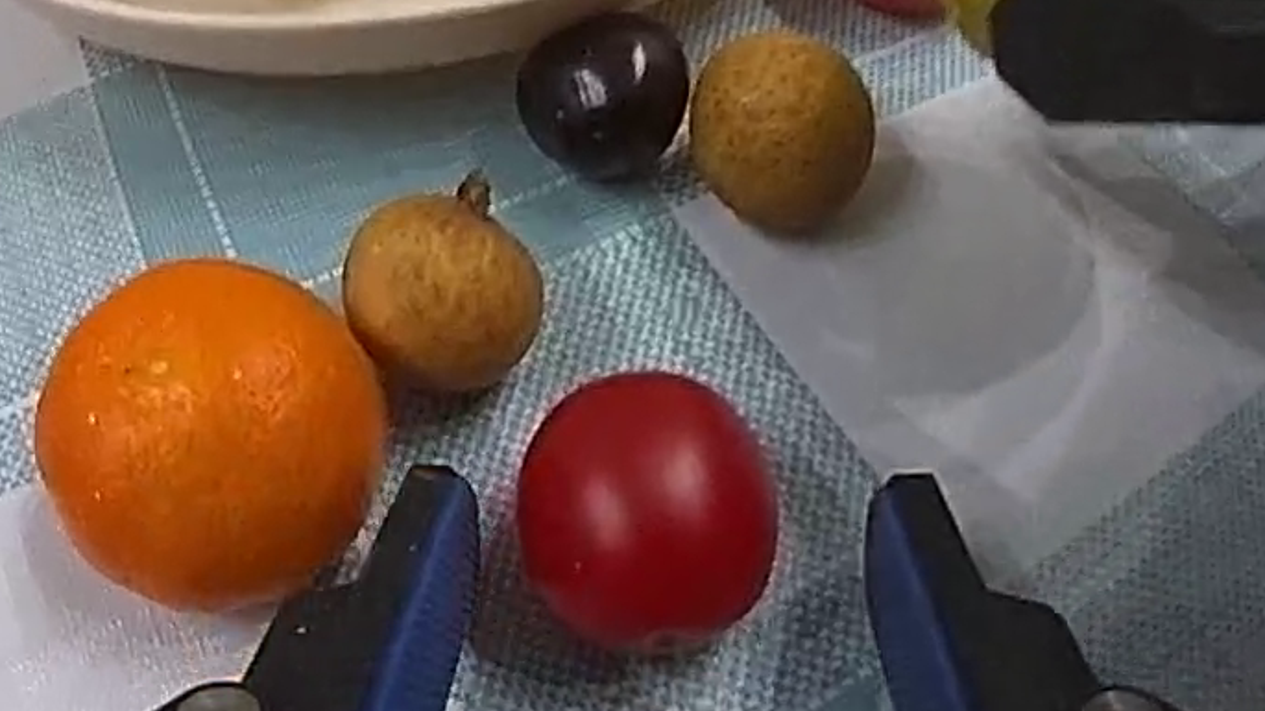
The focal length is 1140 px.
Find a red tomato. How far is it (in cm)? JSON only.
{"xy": [645, 506], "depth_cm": 12.7}
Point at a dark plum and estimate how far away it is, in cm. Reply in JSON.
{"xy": [602, 95], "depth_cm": 18.7}
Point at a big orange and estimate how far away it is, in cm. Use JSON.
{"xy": [211, 431], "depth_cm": 12.7}
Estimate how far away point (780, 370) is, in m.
0.18
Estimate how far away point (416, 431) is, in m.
0.17
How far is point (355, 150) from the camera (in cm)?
20.3
